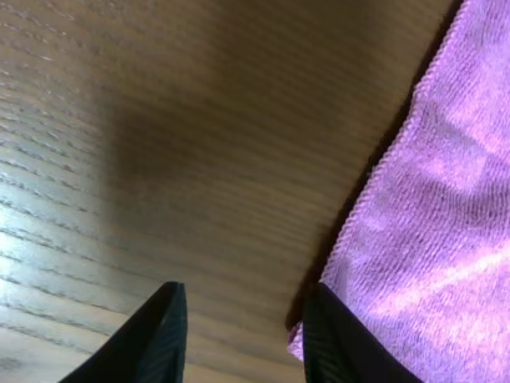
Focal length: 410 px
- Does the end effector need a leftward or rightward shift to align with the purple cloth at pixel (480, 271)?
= right
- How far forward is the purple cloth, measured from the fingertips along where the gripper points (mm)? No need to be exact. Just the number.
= 71
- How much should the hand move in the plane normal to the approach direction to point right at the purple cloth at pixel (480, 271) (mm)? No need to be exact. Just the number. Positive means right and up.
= [109, -54]
